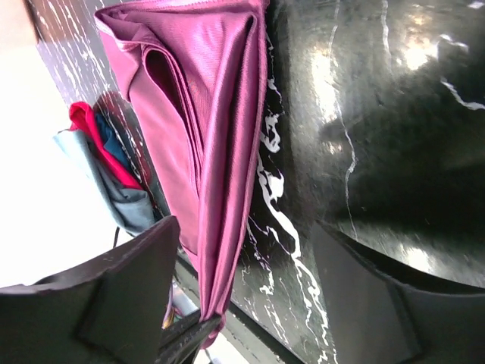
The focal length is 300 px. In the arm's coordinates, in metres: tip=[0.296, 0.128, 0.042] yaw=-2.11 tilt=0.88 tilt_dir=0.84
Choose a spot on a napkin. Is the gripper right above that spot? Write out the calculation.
Napkin: pixel (197, 114)
Going straight down, the gripper lands at: (290, 192)
Gap right in the picture ≈ -0.078 m
Gap up in the picture ≈ 0.021 m
Picture right, in the arm's axes = (cos(yaw), sin(yaw)) = (cos(-2.11), sin(-2.11)) = (-0.513, -0.858)
Picture up, in the arm's axes = (-sin(yaw), cos(yaw)) = (0.858, -0.513)
Move = gap right * picture right + gap up * picture up = -0.078 * (-0.513, -0.858) + 0.021 * (0.858, -0.513) = (0.058, 0.056) m
New position = tip + move = (0.296, 0.128) + (0.058, 0.056) = (0.354, 0.184) m
Length of the move = sqrt(0.058^2 + 0.056^2) = 0.081 m
Lined up (within 0.02 m)? 0.081 >= 0.02, so no
